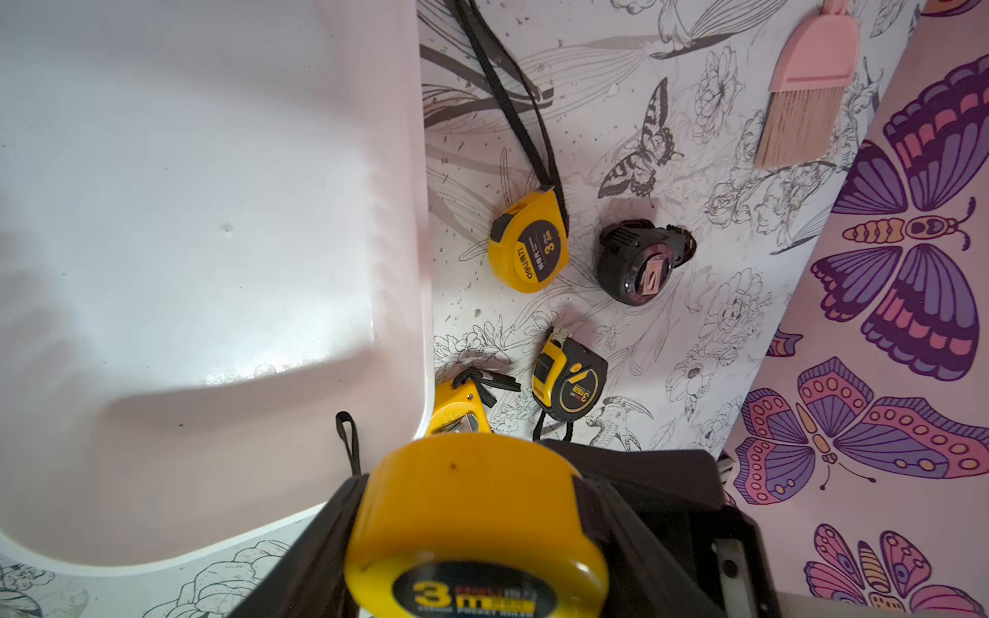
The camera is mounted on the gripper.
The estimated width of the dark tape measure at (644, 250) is 6.2 centimetres.
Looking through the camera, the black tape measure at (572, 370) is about 26.9 centimetres away.
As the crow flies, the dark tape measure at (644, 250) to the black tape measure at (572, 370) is 10.0 centimetres.
